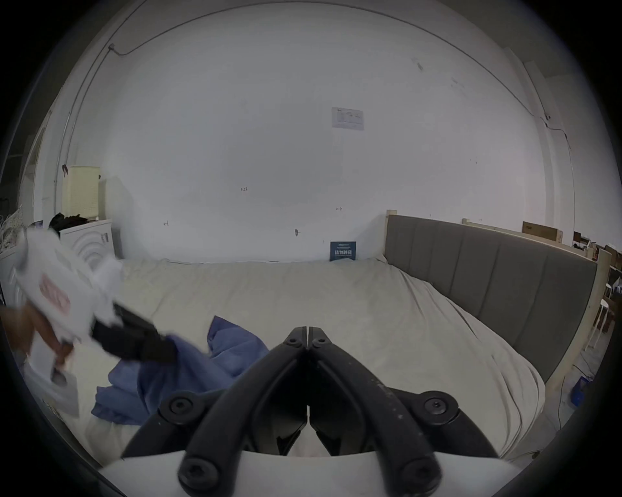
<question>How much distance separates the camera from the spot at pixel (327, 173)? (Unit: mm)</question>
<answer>It's 1115 millimeters away.</answer>
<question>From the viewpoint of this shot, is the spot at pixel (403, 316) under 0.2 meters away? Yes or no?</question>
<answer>no</answer>
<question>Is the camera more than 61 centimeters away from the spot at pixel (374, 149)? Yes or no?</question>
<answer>yes</answer>
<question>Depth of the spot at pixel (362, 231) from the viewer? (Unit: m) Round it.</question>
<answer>1.22 meters, roughly.</answer>
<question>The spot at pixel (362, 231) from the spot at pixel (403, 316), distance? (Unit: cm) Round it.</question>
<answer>Around 79 centimeters, point to point.</answer>
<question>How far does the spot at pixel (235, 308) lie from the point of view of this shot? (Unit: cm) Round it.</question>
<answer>Depth: 57 centimeters.</answer>
